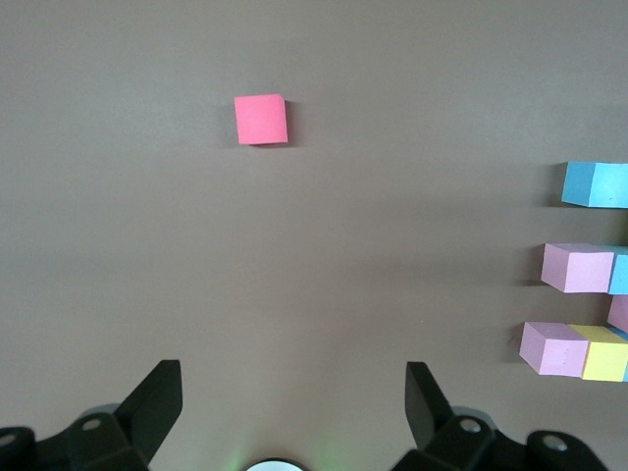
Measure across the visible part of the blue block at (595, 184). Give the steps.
Physical span ≈ 5.9 cm
Edge pixels: (595, 162), (595, 206)
Apparent span = 206 - 162 = 44 px
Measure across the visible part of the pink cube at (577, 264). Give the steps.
Physical span ≈ 7.2 cm
Edge pixels: (577, 243), (577, 291)
Apparent span = 291 - 243 = 48 px
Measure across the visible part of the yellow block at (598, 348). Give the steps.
Physical span ≈ 8.3 cm
Edge pixels: (597, 380), (599, 326)
Apparent span = √((599 - 597)² + (380 - 326)²) = 54 px
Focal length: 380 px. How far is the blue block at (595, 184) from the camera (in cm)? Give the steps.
Depth = focal length × physical span / apparent span = 380 × 5.9 / 44 = 51.0 cm
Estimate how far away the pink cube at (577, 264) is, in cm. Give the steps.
Depth = focal length × physical span / apparent span = 380 × 7.2 / 48 = 57.0 cm
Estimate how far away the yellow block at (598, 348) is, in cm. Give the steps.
Depth = focal length × physical span / apparent span = 380 × 8.3 / 54 = 58.4 cm
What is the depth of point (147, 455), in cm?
13.5
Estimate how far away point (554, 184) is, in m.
0.565
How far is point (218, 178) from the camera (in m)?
0.573
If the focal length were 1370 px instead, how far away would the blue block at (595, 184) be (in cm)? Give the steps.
Depth = focal length × physical span / apparent span = 1370 × 5.9 / 44 = 183.7 cm
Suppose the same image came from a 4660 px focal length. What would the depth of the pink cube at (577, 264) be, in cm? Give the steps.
Depth = focal length × physical span / apparent span = 4660 × 7.2 / 48 = 699.0 cm
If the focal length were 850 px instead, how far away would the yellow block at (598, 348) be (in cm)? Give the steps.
Depth = focal length × physical span / apparent span = 850 × 8.3 / 54 = 130.6 cm
